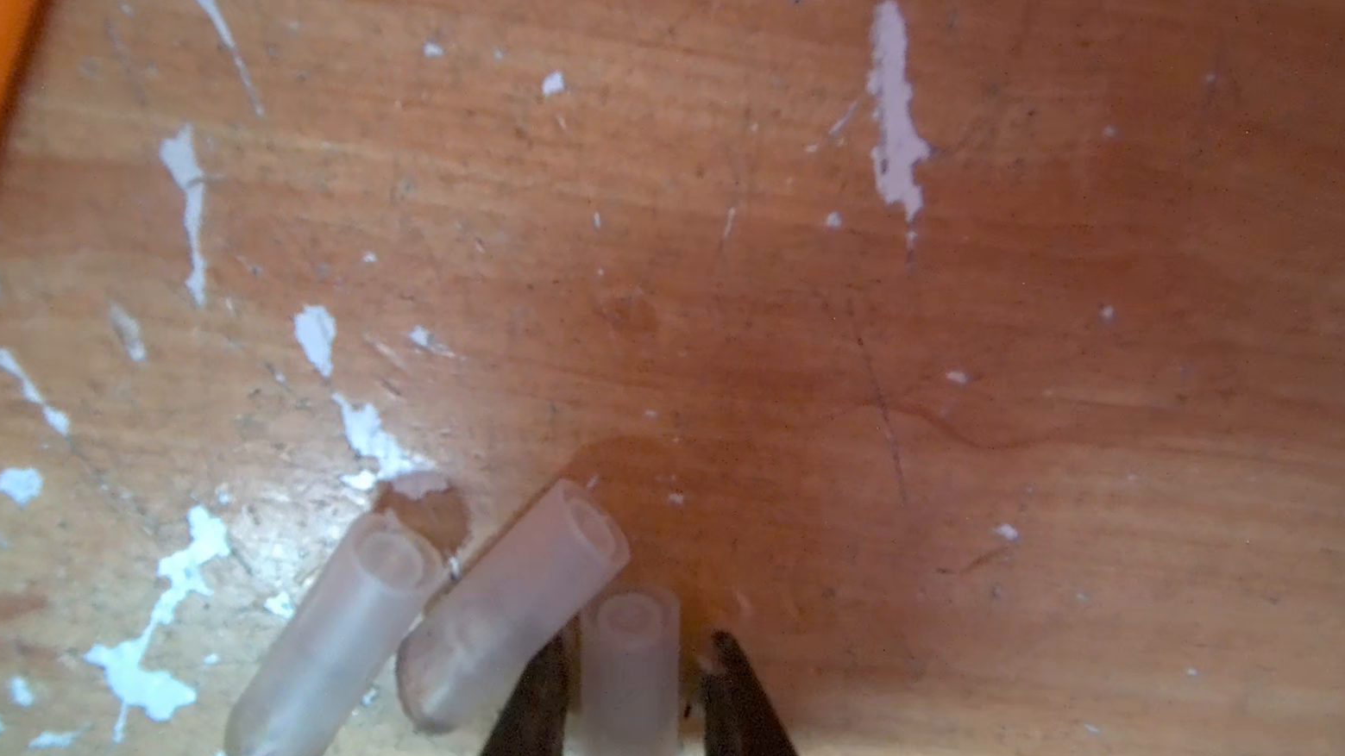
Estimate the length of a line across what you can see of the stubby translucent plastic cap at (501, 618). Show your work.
Real size ~ 4.1 cm
Edge pixels: (408, 715), (603, 513)
Size in the image = sqrt((603 - 408)**2 + (715 - 513)**2) = 281 px
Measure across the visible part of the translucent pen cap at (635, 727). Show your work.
Real size ~ 1.5 cm
Edge pixels: (582, 727), (677, 727)
Size in the image = 677 - 582 = 95 px
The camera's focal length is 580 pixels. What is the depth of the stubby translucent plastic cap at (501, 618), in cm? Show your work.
Distance from the camera = focal length * real size / size in the image = 580 * 4.1 / 281 = 8.5 cm
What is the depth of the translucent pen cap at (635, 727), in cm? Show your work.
Distance from the camera = focal length * real size / size in the image = 580 * 1.5 / 95 = 9.2 cm
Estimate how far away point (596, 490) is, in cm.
9.3
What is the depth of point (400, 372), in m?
0.089
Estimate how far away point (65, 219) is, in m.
0.083
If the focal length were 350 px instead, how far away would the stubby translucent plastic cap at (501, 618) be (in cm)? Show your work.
Distance from the camera = focal length * real size / size in the image = 350 * 4.1 / 281 = 5.1 cm
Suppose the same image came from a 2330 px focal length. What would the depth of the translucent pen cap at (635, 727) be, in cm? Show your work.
Distance from the camera = focal length * real size / size in the image = 2330 * 1.5 / 95 = 36.8 cm
